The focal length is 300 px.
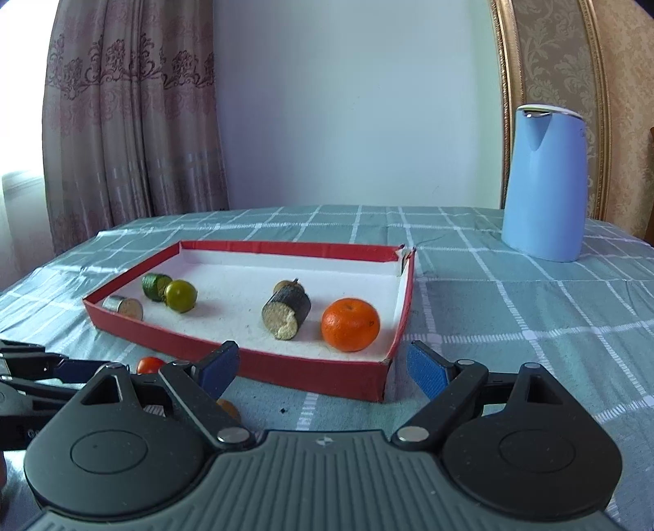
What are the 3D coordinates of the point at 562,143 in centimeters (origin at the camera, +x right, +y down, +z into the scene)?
(33.4, -18.1, 30.2)

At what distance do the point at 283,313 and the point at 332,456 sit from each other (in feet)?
0.639

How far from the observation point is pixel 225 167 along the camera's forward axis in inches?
54.11

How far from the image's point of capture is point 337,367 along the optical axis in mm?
173

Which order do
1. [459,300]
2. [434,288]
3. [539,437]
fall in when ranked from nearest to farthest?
[539,437] → [459,300] → [434,288]

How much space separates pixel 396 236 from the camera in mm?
470

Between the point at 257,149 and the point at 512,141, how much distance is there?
1.032m

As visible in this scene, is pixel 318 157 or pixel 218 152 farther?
pixel 218 152

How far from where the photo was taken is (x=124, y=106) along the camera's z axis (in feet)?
2.623

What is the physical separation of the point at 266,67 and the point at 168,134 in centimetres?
50.7

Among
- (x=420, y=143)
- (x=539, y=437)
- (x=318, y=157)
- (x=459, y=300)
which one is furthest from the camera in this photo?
(x=318, y=157)

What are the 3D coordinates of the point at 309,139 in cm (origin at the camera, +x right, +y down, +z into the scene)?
(-6.0, -54.2, 115.9)

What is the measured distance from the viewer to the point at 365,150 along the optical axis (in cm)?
108.8

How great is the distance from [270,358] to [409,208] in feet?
1.804

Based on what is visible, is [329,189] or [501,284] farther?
[329,189]

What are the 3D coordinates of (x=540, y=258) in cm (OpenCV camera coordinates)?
(32.1, -2.1, 37.1)

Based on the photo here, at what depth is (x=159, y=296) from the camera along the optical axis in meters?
0.306

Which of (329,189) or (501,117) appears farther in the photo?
(329,189)

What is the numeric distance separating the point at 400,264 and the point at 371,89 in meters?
0.934

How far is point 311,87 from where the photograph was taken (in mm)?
1062

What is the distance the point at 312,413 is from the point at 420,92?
108.9 centimetres

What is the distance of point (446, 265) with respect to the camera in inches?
14.26

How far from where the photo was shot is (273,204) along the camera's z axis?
135.2cm
